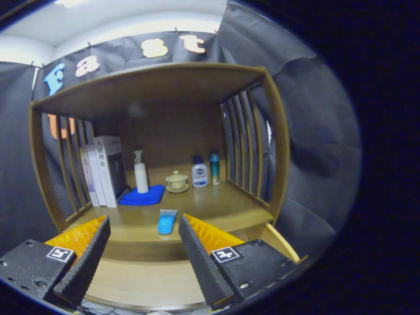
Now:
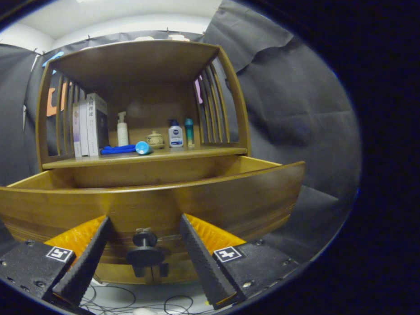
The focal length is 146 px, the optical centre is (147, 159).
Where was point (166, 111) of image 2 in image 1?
[188, 143]
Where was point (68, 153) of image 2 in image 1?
[85, 204]
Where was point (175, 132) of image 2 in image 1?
[199, 171]
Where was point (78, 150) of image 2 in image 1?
[95, 200]
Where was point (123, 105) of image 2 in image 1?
[139, 138]
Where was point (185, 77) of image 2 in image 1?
[212, 100]
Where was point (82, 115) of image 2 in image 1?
[93, 163]
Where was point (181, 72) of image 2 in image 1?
[207, 96]
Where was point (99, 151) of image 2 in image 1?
[117, 202]
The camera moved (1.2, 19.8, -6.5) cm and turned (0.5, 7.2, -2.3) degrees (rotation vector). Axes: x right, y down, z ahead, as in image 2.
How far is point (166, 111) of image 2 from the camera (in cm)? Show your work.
Same point in image 1: (188, 143)
Lens distortion: too large to triangulate
Depth ~ 62.2 cm
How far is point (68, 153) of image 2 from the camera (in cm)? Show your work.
Same point in image 1: (85, 204)
Lens distortion: too large to triangulate
Depth ~ 47.4 cm
